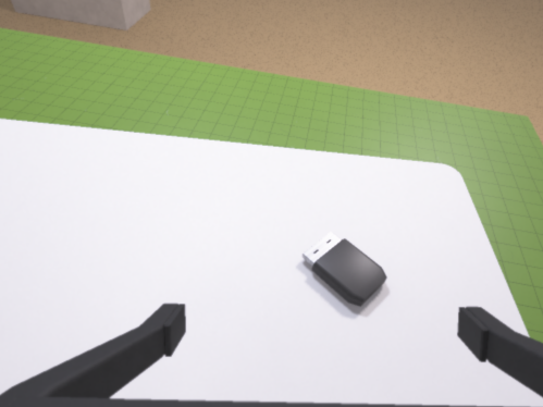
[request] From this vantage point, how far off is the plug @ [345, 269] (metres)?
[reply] 0.217 m.
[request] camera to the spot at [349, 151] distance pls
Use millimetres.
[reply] 307 mm.
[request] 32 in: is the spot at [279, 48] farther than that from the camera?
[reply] Yep.
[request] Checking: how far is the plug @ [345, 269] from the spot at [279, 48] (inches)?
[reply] 75.4 in.
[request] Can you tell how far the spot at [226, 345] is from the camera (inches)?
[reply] 7.6 in.
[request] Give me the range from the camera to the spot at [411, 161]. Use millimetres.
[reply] 302 mm.
